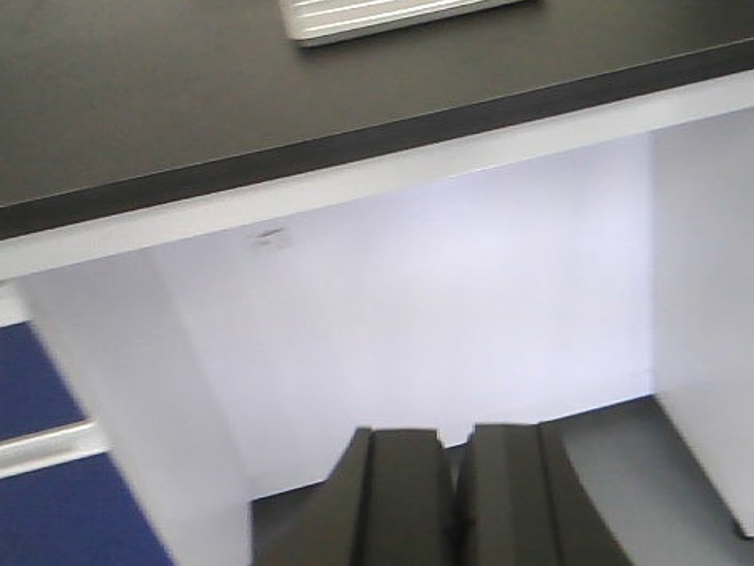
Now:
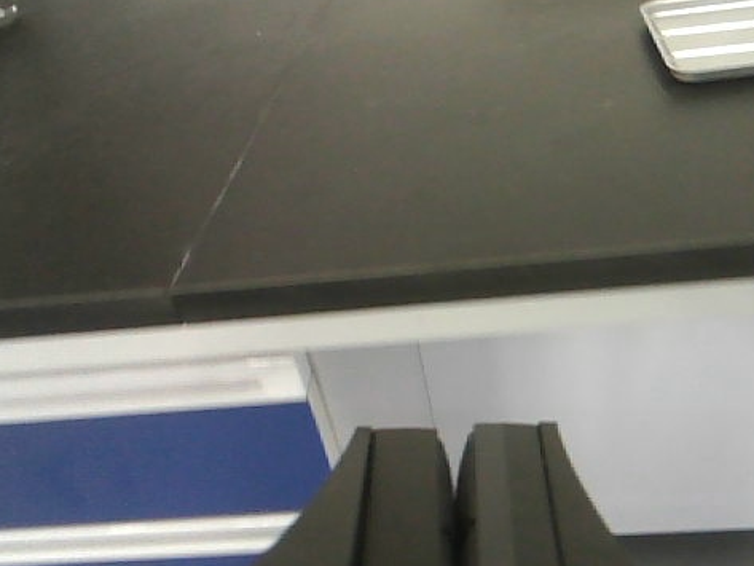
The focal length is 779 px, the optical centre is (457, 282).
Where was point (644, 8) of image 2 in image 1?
[285, 0]
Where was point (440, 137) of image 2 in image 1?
[116, 104]
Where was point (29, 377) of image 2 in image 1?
out of view
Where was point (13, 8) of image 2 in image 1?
out of view
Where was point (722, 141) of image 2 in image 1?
[324, 80]
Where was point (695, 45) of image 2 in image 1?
[322, 22]
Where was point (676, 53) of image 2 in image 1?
[306, 29]
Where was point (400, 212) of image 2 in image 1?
[77, 155]
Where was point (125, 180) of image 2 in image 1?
out of view
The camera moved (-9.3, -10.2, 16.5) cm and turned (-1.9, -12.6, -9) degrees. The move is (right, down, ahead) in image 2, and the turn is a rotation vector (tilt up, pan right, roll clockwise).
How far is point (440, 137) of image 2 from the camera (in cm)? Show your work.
Match in image 1: (116, 104)
Lens distortion: small
Without the rotation = (116, 104) rotated by (1.9, 12.6, 9) degrees = (334, 53)
Parallax in x = 334 - 440 = -106 px
Pixels from centre = 334 - 457 = -123 px
Depth = (focal length * move right - pixels from centre * move ahead) / parallax = (779 * (-9.3) - (-123) * 16.5) / (-106) = (-7244.7 - (-2029.5)) / (-106) = -5215.2 / (-106) = 49.2 cm
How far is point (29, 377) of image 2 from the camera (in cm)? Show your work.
Match in image 1: out of view, so can't triangulate
Depth ≈ 47.8 cm
